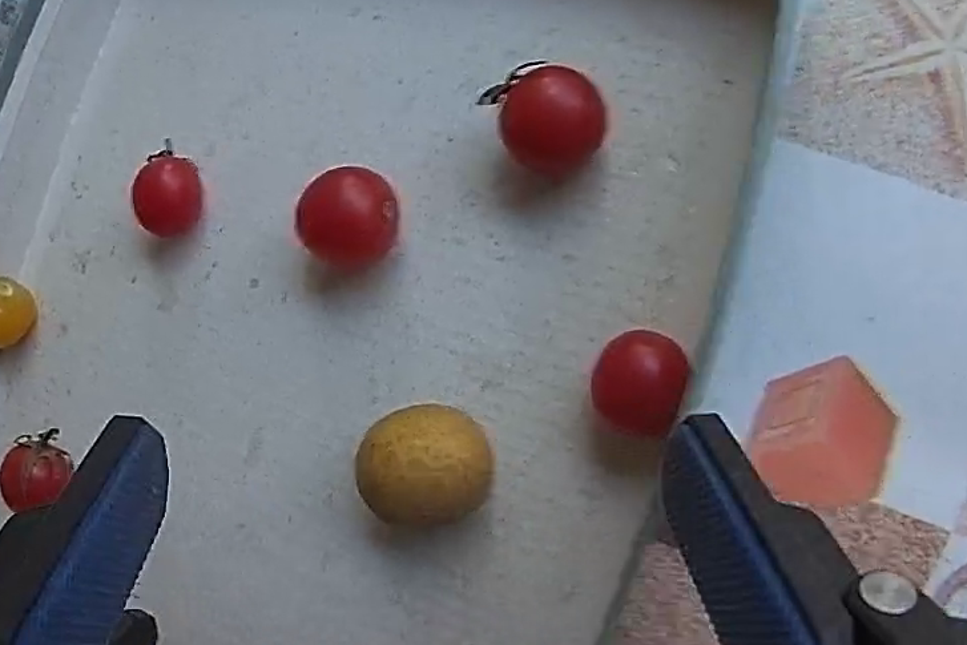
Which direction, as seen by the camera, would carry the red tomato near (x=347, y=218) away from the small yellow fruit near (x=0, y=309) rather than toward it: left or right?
right
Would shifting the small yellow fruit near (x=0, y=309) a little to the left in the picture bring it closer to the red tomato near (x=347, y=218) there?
no
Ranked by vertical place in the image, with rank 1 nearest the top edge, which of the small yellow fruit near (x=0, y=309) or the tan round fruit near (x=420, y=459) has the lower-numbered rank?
the small yellow fruit
